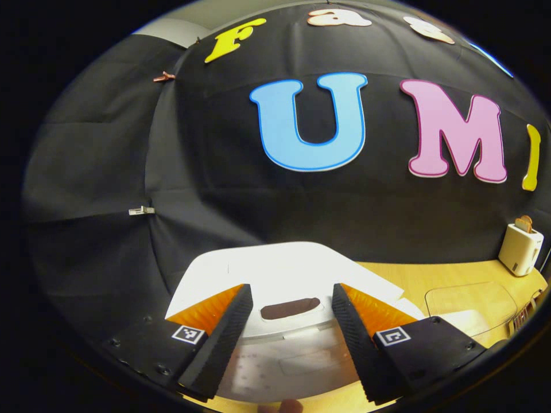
Measured from the camera, the point at <194, 129> sits behind the point at <431, 144> by 30.4 cm.
The point at <326, 232> lies at roughly 53.2 cm from the camera.
The depth of the point at <439, 160> is 30.5 cm.
In this image, the depth of the point at <390, 257> is roughly 47.2 cm.
The actual distance between the point at <326, 232> and the point at <433, 206> is close to 33.1 cm.
The camera sees the point at <433, 206> at a depth of 36.1 cm.
